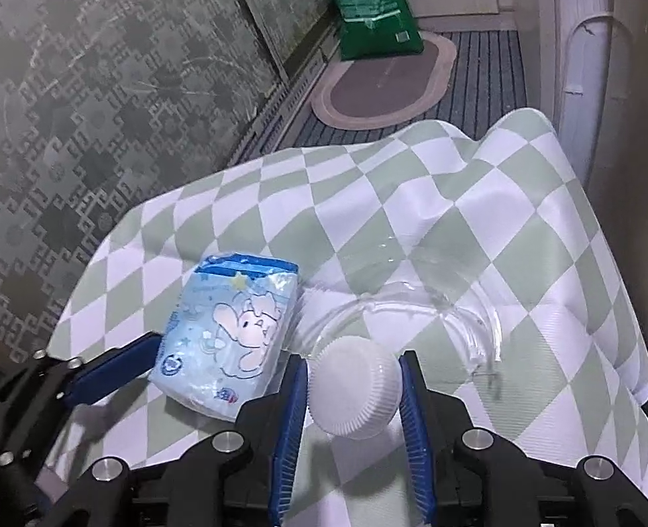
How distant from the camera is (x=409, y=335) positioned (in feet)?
0.513

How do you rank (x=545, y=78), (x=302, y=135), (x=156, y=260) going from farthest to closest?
(x=302, y=135) > (x=545, y=78) > (x=156, y=260)

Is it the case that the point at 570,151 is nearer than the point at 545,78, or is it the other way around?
the point at 545,78

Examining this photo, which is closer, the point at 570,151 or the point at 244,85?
the point at 570,151

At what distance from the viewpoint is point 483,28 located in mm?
1091

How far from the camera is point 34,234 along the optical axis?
1.526 feet

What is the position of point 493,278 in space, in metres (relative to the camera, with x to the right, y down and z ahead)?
(0.066, 0.006, 0.150)

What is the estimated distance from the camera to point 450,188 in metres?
0.176

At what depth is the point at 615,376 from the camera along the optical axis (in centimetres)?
13.1

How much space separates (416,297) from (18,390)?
0.189 m

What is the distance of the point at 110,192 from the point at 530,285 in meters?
0.624

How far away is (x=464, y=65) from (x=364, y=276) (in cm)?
107.1

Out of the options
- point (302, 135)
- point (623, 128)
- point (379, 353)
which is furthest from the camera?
point (302, 135)

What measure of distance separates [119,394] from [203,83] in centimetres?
71.7

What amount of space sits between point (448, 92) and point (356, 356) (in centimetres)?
100.7

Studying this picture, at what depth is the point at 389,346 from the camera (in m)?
0.158

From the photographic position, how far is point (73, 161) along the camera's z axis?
0.512 metres

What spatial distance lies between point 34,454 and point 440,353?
175 mm

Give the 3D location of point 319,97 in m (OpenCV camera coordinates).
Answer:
(-0.017, -0.475, 1.100)

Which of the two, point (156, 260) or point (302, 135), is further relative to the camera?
point (302, 135)

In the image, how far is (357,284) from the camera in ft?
0.588

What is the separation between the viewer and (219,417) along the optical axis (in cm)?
15.5

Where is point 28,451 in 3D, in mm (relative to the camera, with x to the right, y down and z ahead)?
(-126, 79, 124)
